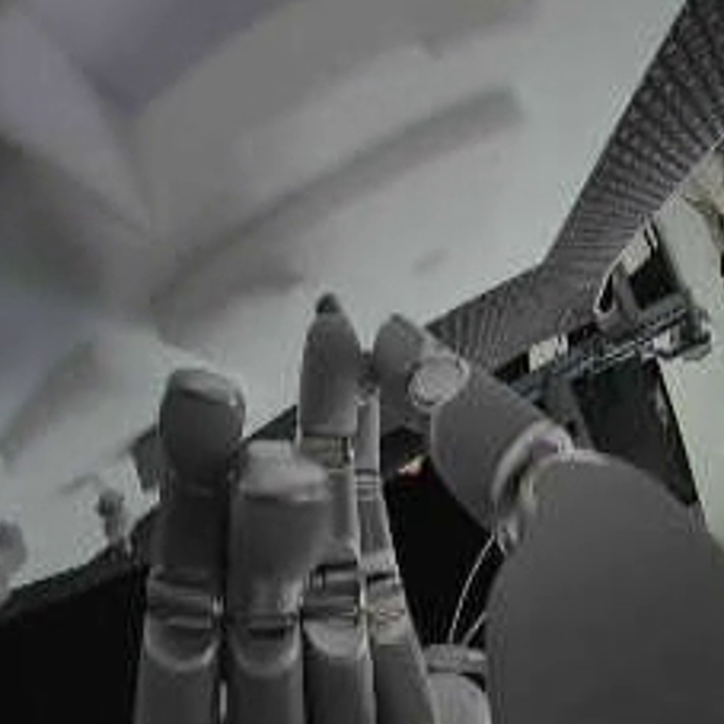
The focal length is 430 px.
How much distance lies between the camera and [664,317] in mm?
984

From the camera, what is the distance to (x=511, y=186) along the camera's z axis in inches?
6.02

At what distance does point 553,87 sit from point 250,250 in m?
0.090

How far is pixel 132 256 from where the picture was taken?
94 mm

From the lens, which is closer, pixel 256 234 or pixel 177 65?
pixel 177 65

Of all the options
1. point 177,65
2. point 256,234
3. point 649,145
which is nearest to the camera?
point 177,65

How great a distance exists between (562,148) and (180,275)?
127 millimetres

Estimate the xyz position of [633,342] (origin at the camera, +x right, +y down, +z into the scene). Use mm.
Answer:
(727, -75, 1032)

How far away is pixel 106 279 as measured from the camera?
94 millimetres

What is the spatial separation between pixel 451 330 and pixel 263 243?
0.716 ft

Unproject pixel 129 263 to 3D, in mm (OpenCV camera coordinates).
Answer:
(-54, -20, 95)

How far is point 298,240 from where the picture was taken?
0.127 metres

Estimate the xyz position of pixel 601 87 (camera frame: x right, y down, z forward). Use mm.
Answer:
(67, -72, 113)

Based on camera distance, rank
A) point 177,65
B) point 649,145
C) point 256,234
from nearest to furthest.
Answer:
point 177,65 → point 256,234 → point 649,145

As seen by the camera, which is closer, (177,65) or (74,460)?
(177,65)

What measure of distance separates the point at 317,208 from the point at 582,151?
0.335 feet

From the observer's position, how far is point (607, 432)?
3.563ft

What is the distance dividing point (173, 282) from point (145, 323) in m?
0.016

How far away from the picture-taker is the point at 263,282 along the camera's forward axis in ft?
0.446

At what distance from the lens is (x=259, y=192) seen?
101 millimetres

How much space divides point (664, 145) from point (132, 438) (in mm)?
269

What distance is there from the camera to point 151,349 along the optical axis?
131 mm
